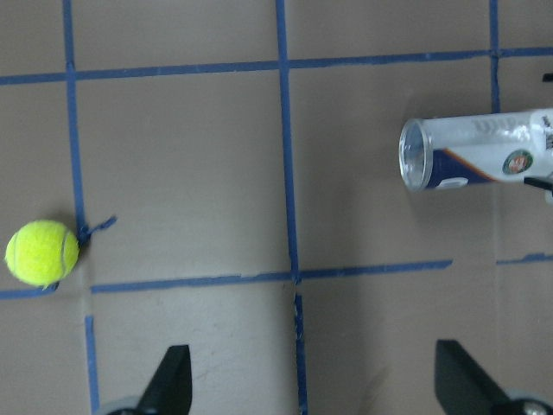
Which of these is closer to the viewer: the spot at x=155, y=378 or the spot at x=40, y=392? the spot at x=155, y=378
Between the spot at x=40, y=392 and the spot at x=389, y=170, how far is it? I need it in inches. around 18.7 in
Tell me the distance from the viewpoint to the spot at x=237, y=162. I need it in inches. around 17.9 in
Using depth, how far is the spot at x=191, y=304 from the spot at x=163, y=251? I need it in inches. around 2.7 in
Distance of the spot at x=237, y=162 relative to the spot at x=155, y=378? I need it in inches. around 13.7 in
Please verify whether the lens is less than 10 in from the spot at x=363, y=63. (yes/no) no
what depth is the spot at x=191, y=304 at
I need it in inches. around 18.1 in
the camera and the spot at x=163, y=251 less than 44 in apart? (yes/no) yes
